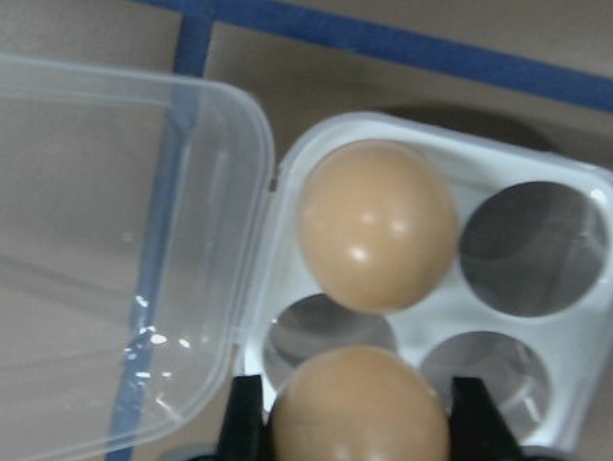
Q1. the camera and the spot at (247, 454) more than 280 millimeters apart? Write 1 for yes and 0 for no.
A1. 0

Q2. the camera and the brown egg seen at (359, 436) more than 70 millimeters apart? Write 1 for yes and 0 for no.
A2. 1

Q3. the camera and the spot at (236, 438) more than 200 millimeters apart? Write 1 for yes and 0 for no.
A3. 0

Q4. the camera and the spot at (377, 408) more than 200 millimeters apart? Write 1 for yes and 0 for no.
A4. 0

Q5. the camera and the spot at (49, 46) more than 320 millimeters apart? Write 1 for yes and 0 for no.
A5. 0

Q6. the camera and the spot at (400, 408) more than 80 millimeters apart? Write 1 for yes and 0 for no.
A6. 1

